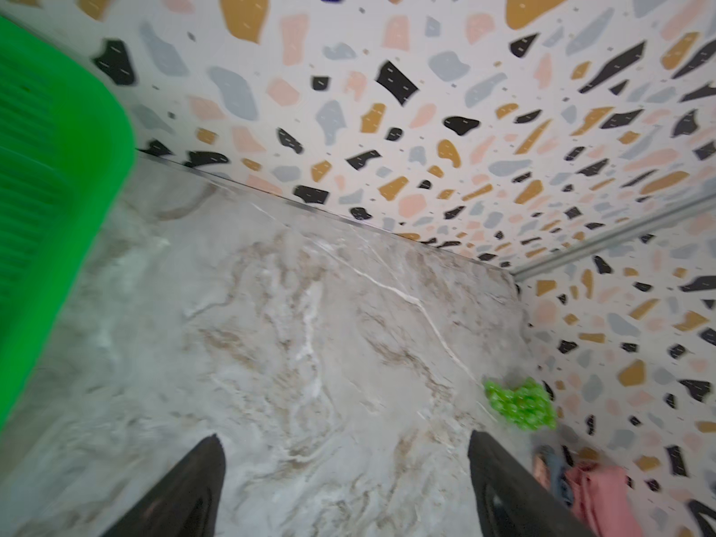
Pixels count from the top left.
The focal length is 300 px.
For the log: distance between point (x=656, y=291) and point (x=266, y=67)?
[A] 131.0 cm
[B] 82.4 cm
B
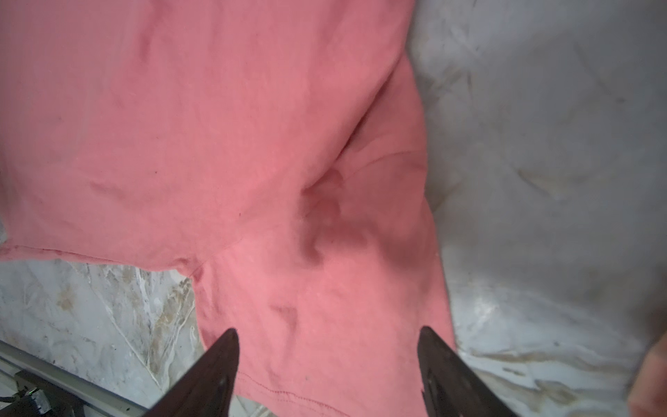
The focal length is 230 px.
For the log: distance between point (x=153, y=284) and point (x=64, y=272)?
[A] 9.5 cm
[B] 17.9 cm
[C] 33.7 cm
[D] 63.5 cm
B
